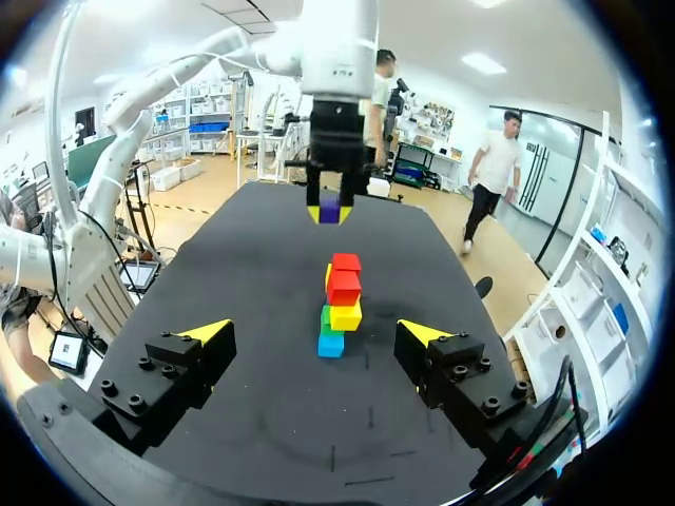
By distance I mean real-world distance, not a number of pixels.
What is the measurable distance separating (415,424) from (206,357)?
27.5cm

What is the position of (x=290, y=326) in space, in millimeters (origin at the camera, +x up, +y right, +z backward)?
(-120, -49, -314)

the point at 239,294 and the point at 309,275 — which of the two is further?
the point at 309,275

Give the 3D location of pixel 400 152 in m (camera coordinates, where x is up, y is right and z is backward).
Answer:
(1.880, 1.546, -4.033)

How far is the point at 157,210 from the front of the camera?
1.981 m

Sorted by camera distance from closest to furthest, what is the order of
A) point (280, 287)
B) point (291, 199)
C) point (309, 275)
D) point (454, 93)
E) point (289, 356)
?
1. point (289, 356)
2. point (280, 287)
3. point (309, 275)
4. point (291, 199)
5. point (454, 93)

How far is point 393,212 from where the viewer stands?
2.369 feet

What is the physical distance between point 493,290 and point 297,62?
2.216 m

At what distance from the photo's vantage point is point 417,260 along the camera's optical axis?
503 millimetres

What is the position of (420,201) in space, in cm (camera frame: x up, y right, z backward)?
(67.0, 148.3, -315.3)

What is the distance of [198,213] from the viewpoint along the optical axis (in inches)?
79.52

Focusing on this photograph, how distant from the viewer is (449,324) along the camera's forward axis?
34.6 cm

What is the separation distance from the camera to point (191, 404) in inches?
2.15

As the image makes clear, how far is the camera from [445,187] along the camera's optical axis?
13.394ft

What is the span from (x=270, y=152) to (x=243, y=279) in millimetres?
3514

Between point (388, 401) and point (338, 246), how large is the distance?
34.8cm

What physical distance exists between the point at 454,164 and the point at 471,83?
2.086m

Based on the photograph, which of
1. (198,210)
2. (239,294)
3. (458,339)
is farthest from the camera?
(198,210)

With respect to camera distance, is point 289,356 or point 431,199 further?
point 431,199

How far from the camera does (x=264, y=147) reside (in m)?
2.709

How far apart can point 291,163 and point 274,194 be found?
41.6cm

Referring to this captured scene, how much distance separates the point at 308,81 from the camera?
214 millimetres
